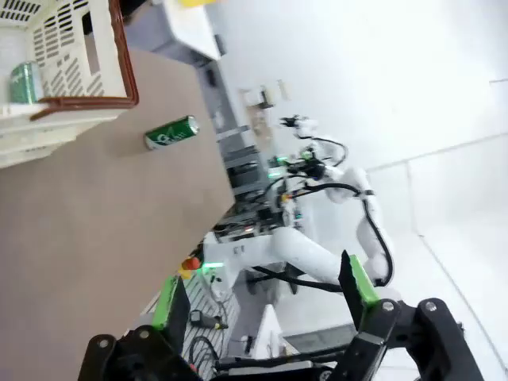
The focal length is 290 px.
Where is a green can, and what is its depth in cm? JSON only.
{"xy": [171, 133], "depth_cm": 65.5}
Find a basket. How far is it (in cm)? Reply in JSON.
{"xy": [71, 56], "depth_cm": 32.5}
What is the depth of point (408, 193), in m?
3.780
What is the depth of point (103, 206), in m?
0.491
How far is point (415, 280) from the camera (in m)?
3.000
